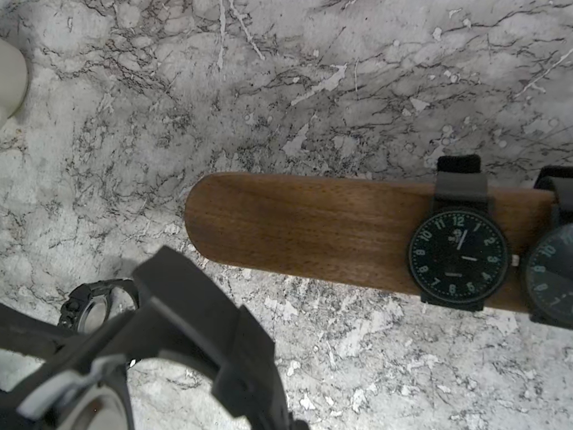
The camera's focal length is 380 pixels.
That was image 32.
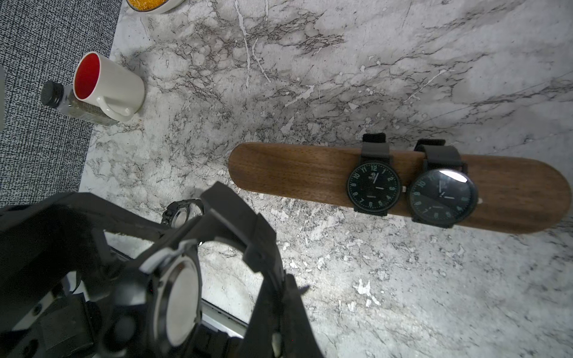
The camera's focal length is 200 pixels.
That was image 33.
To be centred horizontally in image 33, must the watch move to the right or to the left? Left
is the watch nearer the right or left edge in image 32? Right
